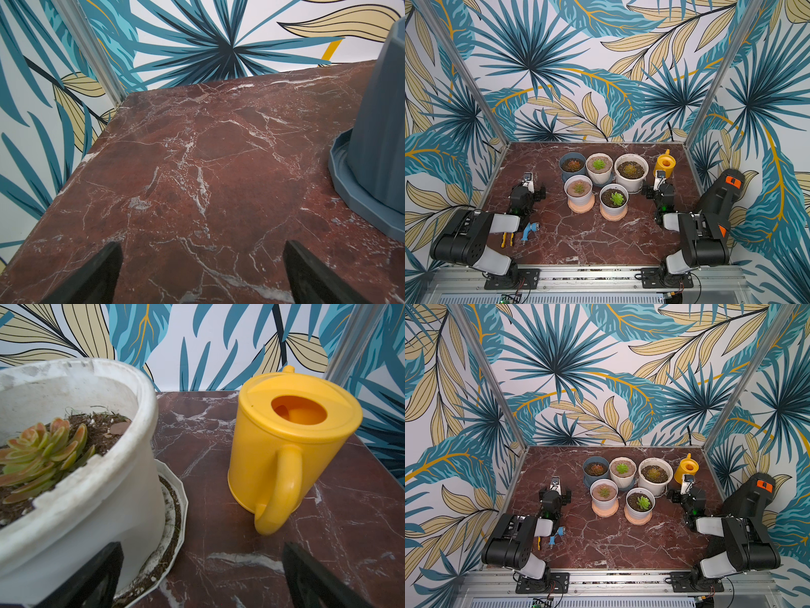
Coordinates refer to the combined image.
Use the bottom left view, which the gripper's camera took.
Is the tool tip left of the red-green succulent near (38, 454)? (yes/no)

No

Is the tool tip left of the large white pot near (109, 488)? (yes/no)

No

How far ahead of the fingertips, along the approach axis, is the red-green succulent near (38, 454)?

About 0.035 m along the axis.

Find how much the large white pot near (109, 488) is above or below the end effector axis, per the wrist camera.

0.047 m up.

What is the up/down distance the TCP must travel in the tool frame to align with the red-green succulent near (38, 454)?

That's 0.038 m up, gripper frame.

